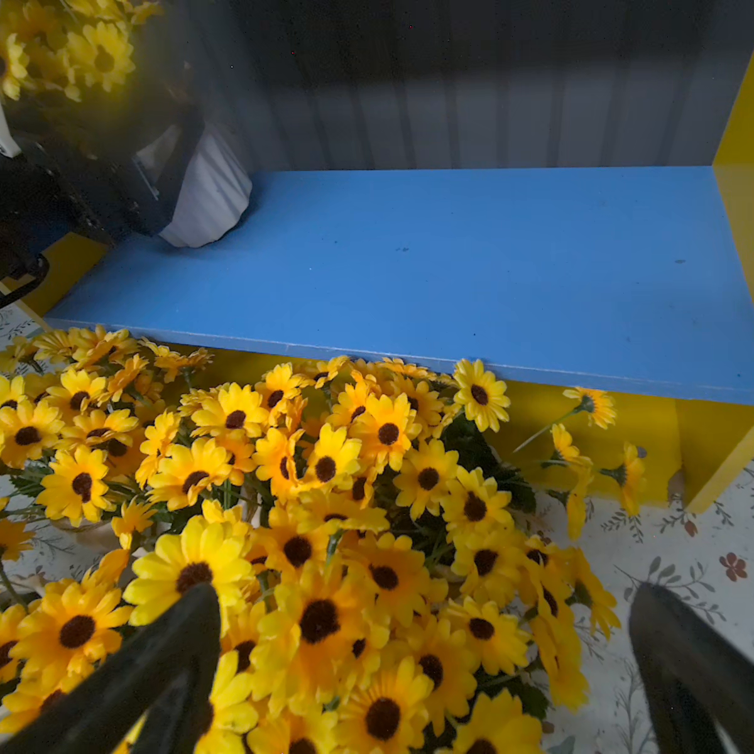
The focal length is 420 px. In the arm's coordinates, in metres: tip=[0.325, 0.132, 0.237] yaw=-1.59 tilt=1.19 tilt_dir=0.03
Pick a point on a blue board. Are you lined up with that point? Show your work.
Blue board: at (570, 276)
Going straight down, the gripper lands at: (465, 682)
Gap right in the image ≈ 0.079 m
Gap up in the image ≈ 0.202 m
Image right, in the arm's axes = (cos(yaw), sin(yaw)) = (cos(-1.59), sin(-1.59)) = (-0.019, -1.000)
Image up, in the arm's axes = (-sin(yaw), cos(yaw)) = (1.000, -0.019)
Move = gap right · image right + gap up · image up = 0.079 · (-0.019, -1.000) + 0.202 · (1.000, -0.019) = (0.200, -0.083) m
Target = tip + move = (0.325, 0.132) + (0.200, -0.083) = (0.525, 0.049) m
Length of the move = √(0.200² + (-0.083)²) = 0.217 m
Lined up (within 0.02 m)? 0.217 ≥ 0.02, so no
